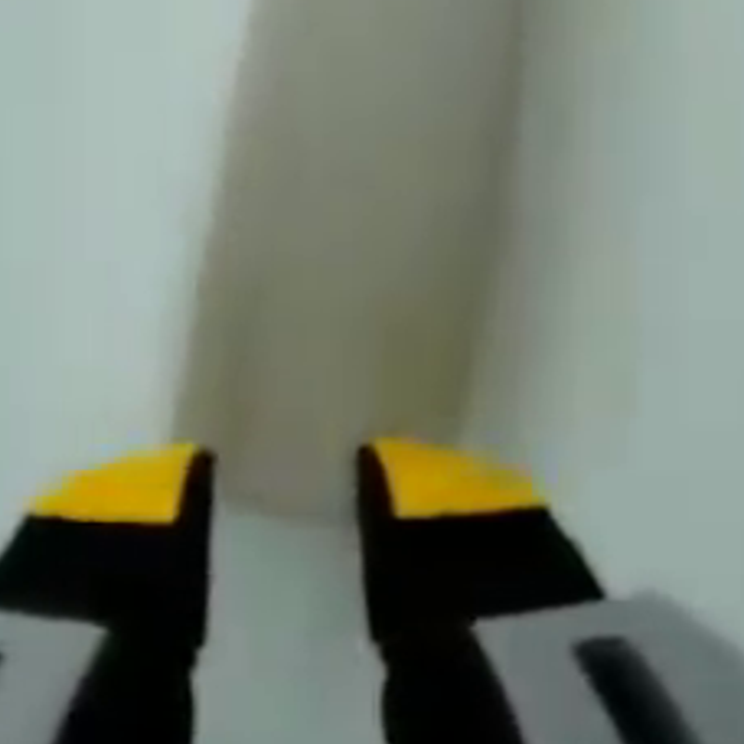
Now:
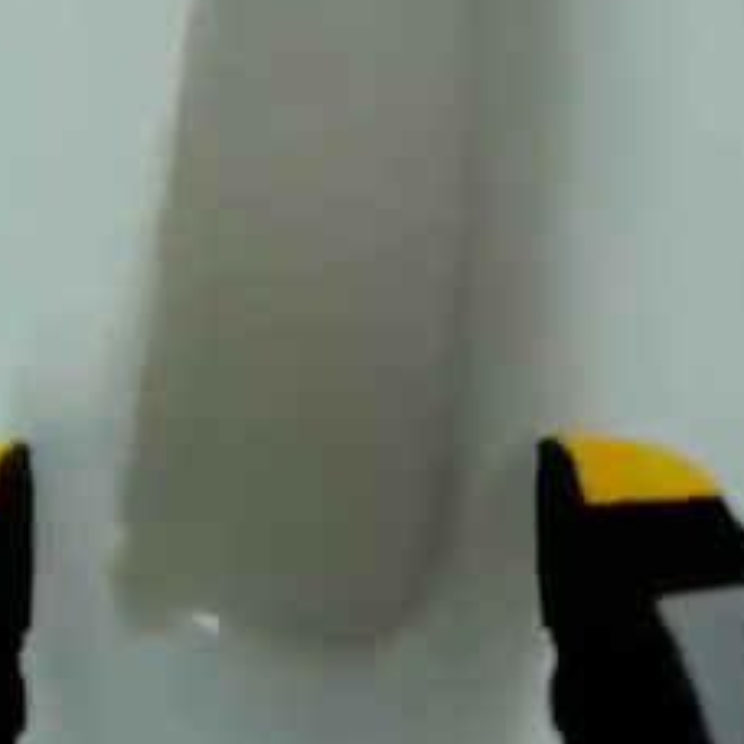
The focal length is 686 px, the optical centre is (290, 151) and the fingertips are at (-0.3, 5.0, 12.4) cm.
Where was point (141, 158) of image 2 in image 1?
[205, 118]
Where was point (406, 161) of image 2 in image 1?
[440, 132]
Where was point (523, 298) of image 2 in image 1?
[537, 278]
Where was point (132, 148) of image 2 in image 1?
[196, 108]
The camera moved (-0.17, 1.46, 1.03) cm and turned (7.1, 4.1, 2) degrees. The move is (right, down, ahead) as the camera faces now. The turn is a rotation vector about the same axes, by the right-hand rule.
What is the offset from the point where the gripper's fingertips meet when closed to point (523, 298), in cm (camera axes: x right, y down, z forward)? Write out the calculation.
Match in image 1: (537, 278)
Lens distortion: significant, but it mostly cancels in the depth
Corrected for the turn = (537, 278) rotated by (-7.1, -4.1, -2) degrees = (495, 356)
Shift in y = 356 - 298 = 58 px
Pixels from centre = 356 - 151 = 205 px
Depth = (focal length * move down - pixels from centre * move ahead) / shift = (686 * 1.46 - 205 * 1.03) / 58 = (1001.56 - 211.15) / 58 = 790.41 / 58 = 13.6 cm
Right of the camera: about 4.9 cm
Down from the camera: about 3.1 cm
From the fingertips = (right, down, depth) - fingertips = (4.9, 3.1, 13.6) - (-0.3, 5.0, 12.4) = (5.2, -1.9, 1.2) cm
If I closed now, would that point be between the fingertips? no
